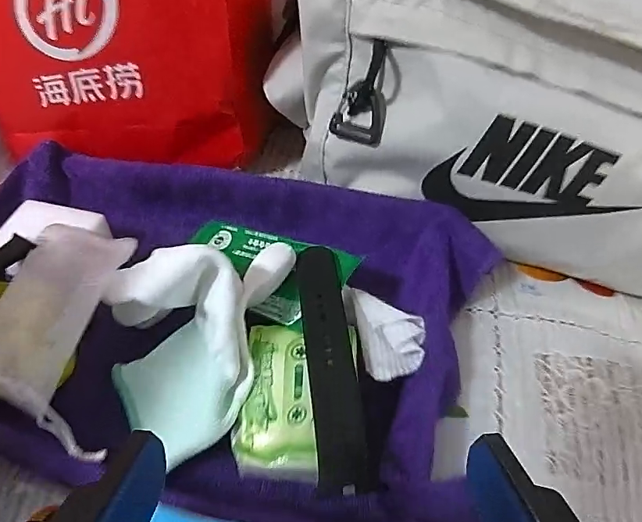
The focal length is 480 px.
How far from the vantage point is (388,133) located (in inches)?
10.83

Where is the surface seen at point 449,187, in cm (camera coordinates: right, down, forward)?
(7.6, -4.4, 27.7)

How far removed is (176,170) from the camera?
31.6 cm

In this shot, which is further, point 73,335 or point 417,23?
point 417,23

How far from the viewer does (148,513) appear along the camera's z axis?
8.7 centimetres

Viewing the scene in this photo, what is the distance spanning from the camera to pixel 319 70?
11.53 inches

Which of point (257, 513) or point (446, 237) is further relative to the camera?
point (446, 237)

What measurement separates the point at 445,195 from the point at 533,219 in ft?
0.185

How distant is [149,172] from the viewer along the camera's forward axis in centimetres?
31.8

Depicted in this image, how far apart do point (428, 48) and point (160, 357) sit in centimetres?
22.0

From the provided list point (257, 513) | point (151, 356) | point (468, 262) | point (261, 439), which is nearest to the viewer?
point (257, 513)

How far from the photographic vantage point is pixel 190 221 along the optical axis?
0.322 meters

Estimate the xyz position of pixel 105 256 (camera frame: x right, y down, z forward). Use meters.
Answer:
(-0.116, -0.004, 0.242)

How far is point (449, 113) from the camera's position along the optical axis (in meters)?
0.257

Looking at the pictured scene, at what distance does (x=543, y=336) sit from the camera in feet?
0.872

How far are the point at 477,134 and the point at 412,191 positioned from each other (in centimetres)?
5.7

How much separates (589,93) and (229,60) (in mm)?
223

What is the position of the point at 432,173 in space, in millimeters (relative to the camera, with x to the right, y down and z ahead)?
(66, -52, 278)

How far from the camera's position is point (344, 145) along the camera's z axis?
291mm

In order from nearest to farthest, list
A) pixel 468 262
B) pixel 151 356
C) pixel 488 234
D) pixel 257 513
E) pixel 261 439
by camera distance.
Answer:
pixel 257 513
pixel 261 439
pixel 151 356
pixel 468 262
pixel 488 234

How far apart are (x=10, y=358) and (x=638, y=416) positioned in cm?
35.0

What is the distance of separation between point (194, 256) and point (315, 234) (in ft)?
0.375

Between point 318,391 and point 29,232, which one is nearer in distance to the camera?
point 318,391
